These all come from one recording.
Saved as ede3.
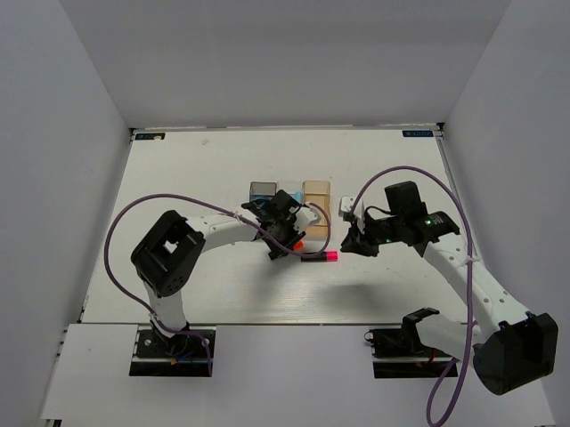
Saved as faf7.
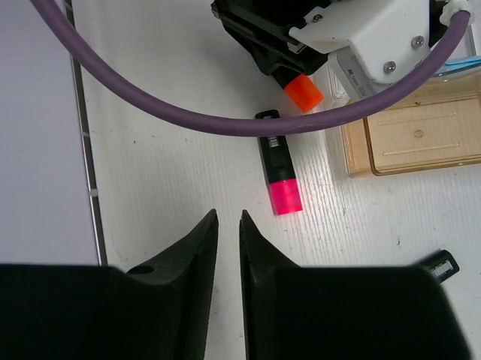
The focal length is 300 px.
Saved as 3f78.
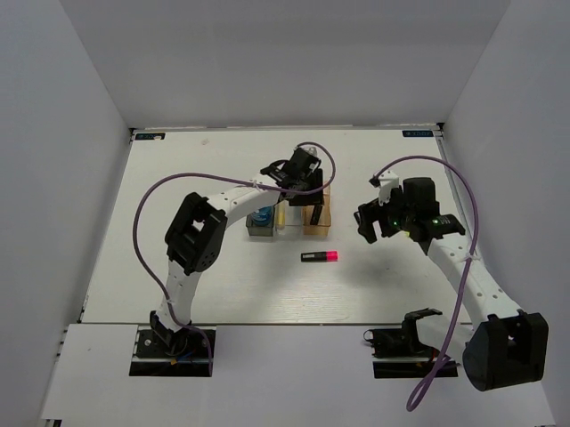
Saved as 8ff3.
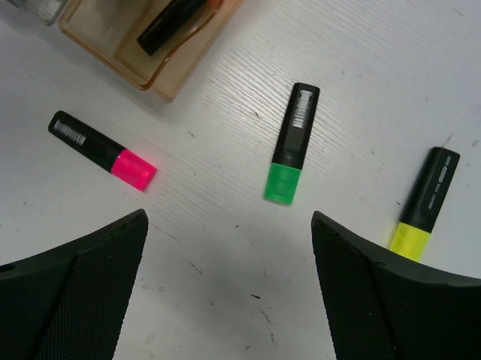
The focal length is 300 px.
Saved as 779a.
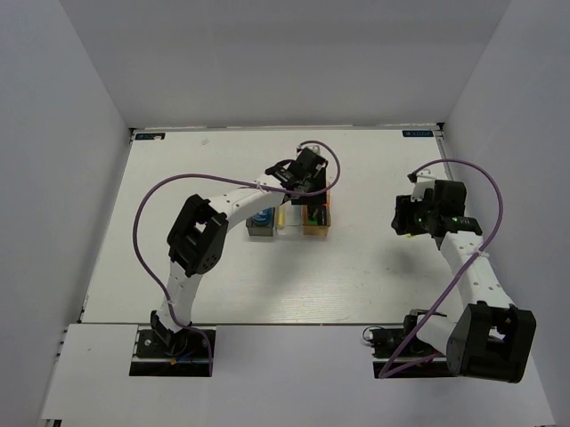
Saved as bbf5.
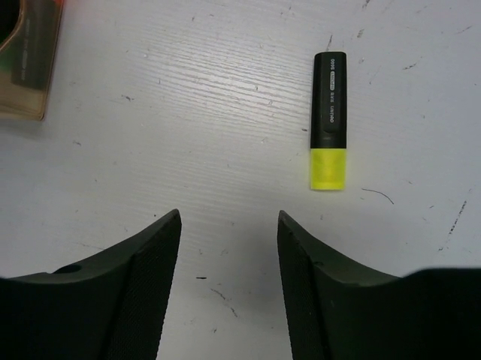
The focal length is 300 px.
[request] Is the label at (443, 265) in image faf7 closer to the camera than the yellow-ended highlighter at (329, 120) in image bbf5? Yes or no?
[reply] No
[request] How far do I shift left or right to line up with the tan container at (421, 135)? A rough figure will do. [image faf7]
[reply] Right by 0.19 meters
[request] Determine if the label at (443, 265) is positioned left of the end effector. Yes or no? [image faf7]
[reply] No
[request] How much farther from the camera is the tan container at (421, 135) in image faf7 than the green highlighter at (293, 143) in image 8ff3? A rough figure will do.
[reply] 0.05 meters
